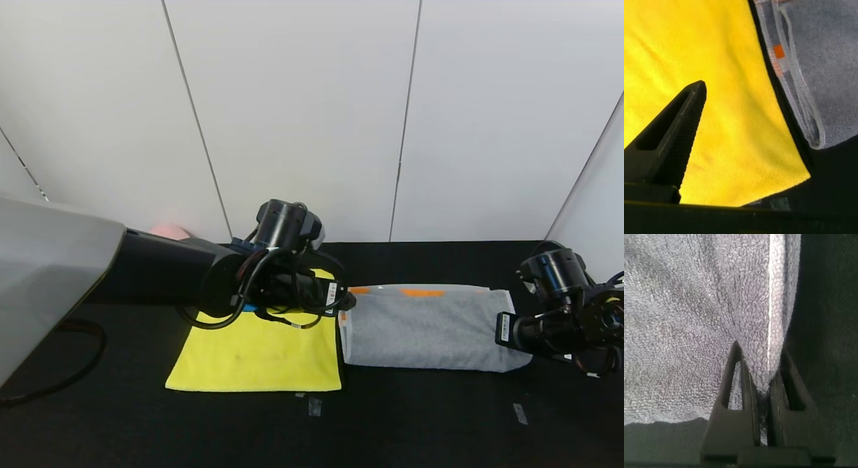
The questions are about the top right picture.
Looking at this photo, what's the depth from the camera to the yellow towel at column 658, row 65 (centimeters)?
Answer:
21.6 cm
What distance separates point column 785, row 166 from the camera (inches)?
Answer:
8.7 in
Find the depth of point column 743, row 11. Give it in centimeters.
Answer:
21.1 cm
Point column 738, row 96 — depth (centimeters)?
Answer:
21.7 cm
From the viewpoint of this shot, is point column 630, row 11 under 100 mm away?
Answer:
no
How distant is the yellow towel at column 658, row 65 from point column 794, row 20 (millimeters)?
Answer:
141 mm
